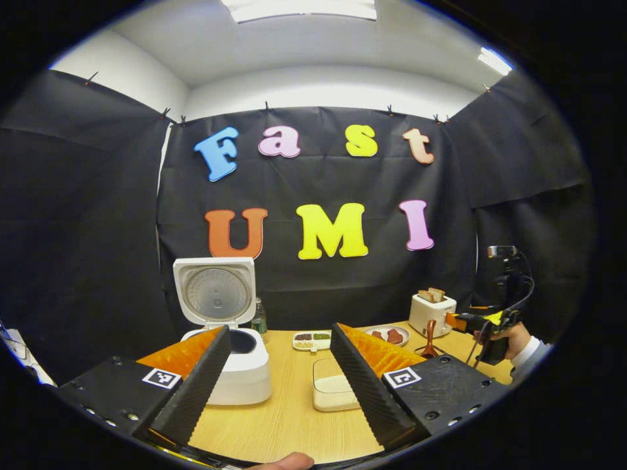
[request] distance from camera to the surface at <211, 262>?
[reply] Its depth is about 47.8 centimeters.
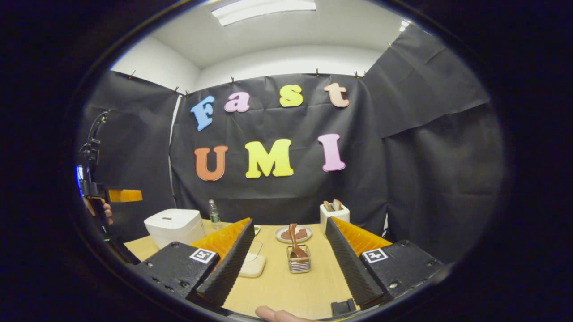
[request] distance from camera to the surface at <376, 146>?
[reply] Its depth is about 96.1 centimeters.
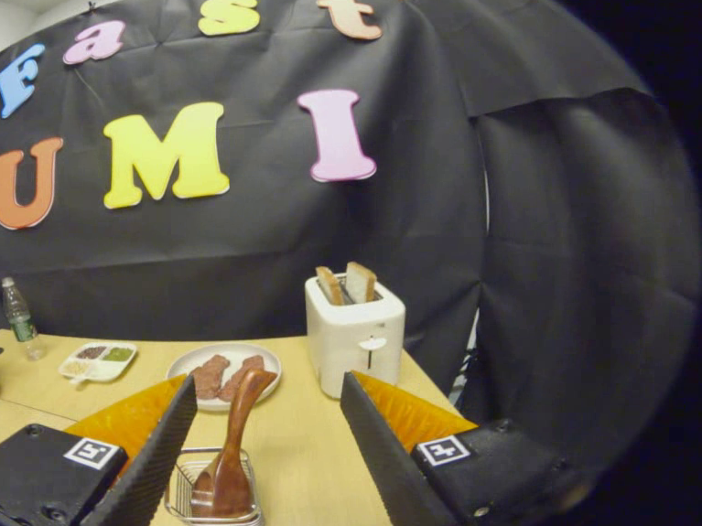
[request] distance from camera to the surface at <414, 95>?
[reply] Its depth is about 74.7 centimeters.
